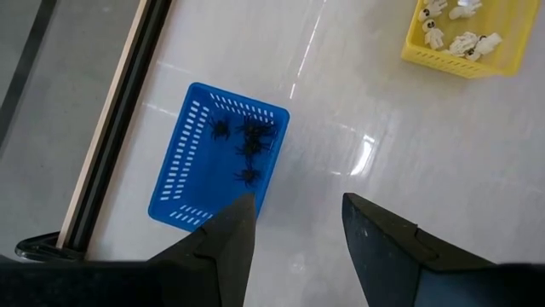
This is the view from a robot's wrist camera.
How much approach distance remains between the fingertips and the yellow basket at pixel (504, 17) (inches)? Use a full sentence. Along the gripper's pointing direction, the yellow basket at pixel (504, 17) lies ahead of the fingertips by 9.8 inches.
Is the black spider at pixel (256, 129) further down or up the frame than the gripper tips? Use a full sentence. The black spider at pixel (256, 129) is further up in the frame.
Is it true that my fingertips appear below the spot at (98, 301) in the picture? No.
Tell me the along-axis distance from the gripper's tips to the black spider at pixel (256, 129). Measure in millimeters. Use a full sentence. The fingertips would come level with the black spider at pixel (256, 129) after a forward move of 231 millimeters.
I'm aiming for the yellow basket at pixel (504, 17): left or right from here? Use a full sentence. Measured against the claw, the yellow basket at pixel (504, 17) lies right.
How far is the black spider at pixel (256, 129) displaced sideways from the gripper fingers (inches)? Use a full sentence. The arm's lateral step to align the jaws with the black spider at pixel (256, 129) is 1.3 inches left.
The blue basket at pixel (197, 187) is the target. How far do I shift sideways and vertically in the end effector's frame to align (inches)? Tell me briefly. You'd move 4.2 inches left and 3.8 inches down.
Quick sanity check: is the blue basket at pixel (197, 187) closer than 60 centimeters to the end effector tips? Yes.
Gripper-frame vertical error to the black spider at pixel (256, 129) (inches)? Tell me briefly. You'd move 1.1 inches down.
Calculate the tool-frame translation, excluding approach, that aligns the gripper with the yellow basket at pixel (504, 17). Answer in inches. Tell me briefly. Move the gripper 9.8 inches right and 3.8 inches up.
